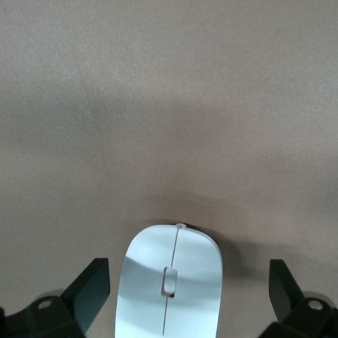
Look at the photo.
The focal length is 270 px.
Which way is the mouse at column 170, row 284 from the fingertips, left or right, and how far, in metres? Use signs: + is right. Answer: -0.008
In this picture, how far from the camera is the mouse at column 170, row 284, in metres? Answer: 0.142
